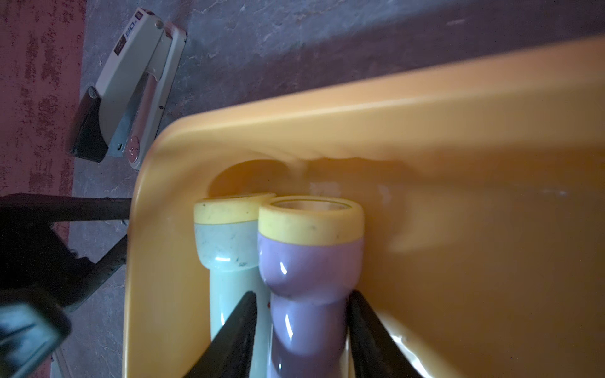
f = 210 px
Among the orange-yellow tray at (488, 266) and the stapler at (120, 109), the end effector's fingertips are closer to the orange-yellow tray.
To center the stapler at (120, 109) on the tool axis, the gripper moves 6.8 inches left and 2.3 inches up.
